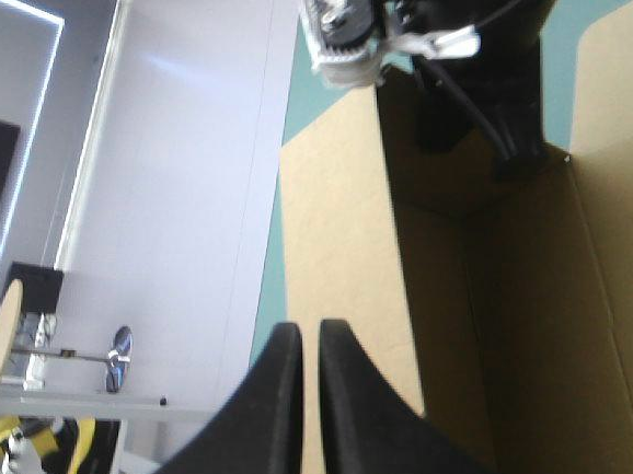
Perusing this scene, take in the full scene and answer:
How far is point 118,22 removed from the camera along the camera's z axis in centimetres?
417.2

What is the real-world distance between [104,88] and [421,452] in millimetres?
4530

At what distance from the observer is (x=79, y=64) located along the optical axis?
13.279 feet

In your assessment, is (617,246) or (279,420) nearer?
(279,420)

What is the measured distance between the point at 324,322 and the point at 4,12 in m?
4.591

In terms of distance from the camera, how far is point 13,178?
12.693ft

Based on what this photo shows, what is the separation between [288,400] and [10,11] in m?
4.619

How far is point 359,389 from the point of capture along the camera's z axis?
0.088m

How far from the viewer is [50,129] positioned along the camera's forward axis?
13.033ft

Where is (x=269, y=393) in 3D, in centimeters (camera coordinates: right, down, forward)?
(-0.7, 2.5, 8.7)

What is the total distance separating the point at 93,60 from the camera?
409.8 cm

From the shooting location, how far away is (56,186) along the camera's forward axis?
13.152ft

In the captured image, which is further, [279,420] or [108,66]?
[108,66]

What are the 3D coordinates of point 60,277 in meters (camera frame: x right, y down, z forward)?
(-1.888, 0.298, 3.999)

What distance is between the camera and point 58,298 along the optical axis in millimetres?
3993

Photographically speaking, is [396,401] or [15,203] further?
[15,203]

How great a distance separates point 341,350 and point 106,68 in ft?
14.929
